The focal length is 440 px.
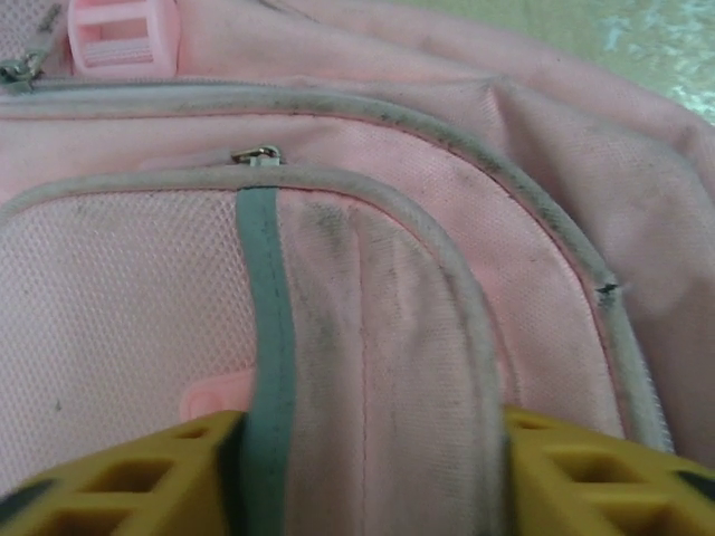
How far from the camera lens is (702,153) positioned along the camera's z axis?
0.104 metres

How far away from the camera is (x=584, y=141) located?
0.106 meters

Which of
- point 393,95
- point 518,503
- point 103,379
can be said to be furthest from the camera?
point 393,95

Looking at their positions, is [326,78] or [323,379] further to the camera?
[326,78]

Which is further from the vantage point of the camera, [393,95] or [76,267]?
[393,95]

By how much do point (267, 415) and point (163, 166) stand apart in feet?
0.203

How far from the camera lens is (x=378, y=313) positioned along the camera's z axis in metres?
0.086

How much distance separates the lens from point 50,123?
103 mm

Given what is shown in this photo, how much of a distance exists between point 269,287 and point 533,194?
2.37 inches

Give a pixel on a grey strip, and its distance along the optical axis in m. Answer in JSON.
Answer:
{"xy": [266, 335], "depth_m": 0.084}

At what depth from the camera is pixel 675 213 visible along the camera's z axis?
0.324ft

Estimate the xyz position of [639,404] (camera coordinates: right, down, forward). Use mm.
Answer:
(57, 27, 86)

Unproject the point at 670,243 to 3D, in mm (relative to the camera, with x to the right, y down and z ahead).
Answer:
(73, -5, 99)

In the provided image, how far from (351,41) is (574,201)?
0.235ft

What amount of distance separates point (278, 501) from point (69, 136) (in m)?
0.093

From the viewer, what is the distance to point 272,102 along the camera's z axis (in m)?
0.099

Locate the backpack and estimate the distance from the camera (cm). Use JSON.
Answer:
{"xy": [468, 168], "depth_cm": 9.8}

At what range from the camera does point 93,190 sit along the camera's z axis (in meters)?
0.092

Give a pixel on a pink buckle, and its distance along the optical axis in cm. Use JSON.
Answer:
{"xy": [121, 34], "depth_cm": 11.1}

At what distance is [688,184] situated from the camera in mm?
99
